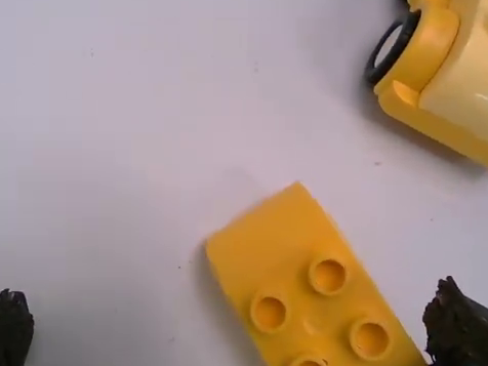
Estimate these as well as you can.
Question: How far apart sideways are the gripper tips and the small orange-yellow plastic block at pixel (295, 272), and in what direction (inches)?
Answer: right: 0.7 inches

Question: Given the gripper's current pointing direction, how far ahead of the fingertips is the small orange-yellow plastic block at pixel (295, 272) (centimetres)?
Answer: 0.7 centimetres

